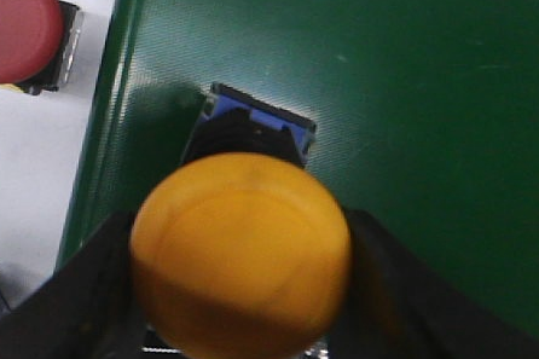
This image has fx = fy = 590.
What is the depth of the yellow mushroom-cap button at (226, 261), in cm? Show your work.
Real span ≈ 3.9 cm
Opposite edges: (132, 261), (349, 261)
Span in pixels = 349 − 132 = 217 px
Depth = focal length × real span ÷ span in pixels = 590 × 3.9 ÷ 217 = 10.6 cm
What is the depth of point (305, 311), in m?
0.103
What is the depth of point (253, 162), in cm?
10.7
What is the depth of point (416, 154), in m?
0.207
